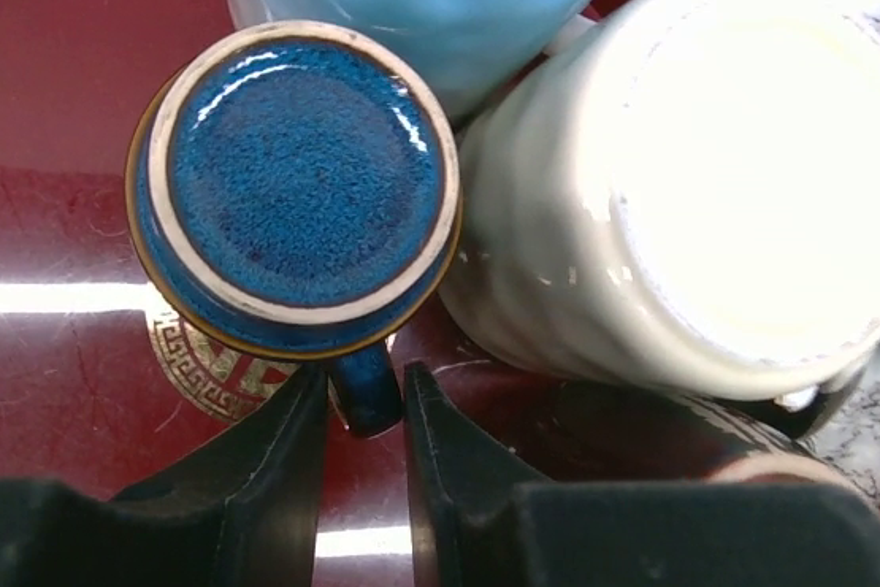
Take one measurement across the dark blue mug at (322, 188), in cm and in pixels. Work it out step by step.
Real span ≈ 5.7 cm
Endpoints: (222, 340), (405, 63)
Apparent span = sqrt((405 - 222)^2 + (340 - 63)^2) = 332 px
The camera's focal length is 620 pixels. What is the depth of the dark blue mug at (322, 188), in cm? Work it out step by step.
Depth = focal length * real span / apparent span = 620 * 5.7 / 332 = 10.6 cm
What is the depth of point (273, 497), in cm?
8.1
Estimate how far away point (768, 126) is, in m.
0.11
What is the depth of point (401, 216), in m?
0.10
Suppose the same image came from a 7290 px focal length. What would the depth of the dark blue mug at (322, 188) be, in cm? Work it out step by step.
Depth = focal length * real span / apparent span = 7290 * 5.7 / 332 = 125.2 cm
